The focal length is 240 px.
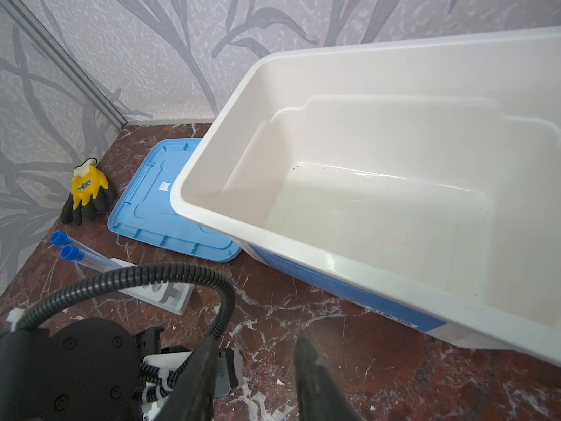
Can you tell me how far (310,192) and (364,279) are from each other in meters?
0.254

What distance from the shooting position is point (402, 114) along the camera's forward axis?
0.300 meters

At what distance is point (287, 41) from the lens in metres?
0.422

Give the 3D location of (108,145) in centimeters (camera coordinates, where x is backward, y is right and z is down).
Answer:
(-72.2, -57.2, -20.2)

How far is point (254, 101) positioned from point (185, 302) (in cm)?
29.2

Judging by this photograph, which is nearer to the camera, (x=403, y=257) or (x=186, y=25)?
(x=403, y=257)

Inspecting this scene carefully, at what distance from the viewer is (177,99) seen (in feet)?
1.979

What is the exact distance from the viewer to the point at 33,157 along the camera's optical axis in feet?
1.809

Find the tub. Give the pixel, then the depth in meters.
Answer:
(435,65), 0.253 meters

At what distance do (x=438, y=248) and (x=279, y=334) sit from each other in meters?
0.219

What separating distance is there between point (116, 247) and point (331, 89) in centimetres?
47.6

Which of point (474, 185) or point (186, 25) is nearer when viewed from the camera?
point (474, 185)

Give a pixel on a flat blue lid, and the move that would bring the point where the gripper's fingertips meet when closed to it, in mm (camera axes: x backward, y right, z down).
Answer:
[158, 204], offset (-380, -247, -63)

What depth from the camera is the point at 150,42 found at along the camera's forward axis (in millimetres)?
488

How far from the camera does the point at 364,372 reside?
27.2 cm

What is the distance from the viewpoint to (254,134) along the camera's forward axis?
1.067 ft

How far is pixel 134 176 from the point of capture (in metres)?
0.522

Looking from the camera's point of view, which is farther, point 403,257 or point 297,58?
point 403,257

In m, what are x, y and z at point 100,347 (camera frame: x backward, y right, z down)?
(-0.134, -0.112, 0.080)
